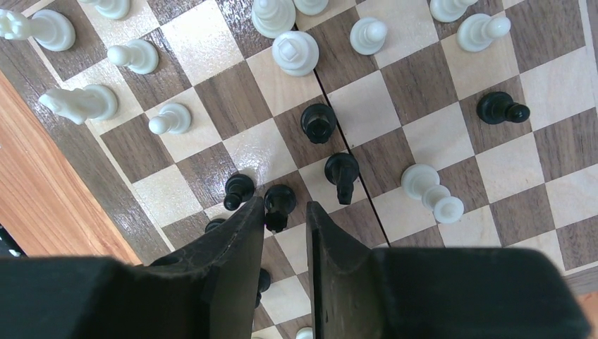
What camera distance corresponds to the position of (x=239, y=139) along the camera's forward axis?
0.520 ft

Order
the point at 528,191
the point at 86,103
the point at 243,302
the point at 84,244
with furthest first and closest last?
the point at 84,244 > the point at 528,191 > the point at 86,103 > the point at 243,302

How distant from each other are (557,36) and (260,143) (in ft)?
0.486

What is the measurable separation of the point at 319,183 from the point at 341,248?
3.31 inches

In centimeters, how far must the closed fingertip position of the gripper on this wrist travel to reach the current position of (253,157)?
3.1

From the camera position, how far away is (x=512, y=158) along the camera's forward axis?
0.157 meters

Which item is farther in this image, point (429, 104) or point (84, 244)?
point (84, 244)

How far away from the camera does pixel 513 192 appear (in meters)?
0.162

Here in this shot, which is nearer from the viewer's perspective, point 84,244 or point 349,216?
point 349,216

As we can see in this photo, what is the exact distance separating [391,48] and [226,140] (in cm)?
9.3

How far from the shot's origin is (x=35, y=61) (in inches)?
5.91

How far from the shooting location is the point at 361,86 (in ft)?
0.484

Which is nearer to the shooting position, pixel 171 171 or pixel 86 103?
pixel 86 103

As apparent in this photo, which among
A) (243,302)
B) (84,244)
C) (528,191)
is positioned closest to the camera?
(243,302)

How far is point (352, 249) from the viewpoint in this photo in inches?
3.17

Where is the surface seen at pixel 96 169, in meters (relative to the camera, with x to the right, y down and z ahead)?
(-0.111, 0.001, 0.168)

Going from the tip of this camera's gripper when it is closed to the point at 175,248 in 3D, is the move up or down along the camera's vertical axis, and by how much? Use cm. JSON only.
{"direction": "down", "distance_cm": 3.1}

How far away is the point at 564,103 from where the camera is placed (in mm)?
147

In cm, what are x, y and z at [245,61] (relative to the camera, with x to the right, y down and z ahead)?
(-2.4, -5.1, 14.6)

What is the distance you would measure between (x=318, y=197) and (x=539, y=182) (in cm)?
11.8

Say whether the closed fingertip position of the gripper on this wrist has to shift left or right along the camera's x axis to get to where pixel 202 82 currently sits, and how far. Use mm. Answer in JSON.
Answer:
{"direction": "left", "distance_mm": 40}

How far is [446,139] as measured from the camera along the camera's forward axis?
0.154m

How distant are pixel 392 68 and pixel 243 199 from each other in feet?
0.322

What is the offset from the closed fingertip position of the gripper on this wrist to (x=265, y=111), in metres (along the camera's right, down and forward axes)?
(-0.010, -0.046, 0.004)

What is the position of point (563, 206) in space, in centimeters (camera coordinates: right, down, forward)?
(14.7, 2.1, 16.4)

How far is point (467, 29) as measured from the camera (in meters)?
0.133

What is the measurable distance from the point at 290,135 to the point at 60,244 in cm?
18.9
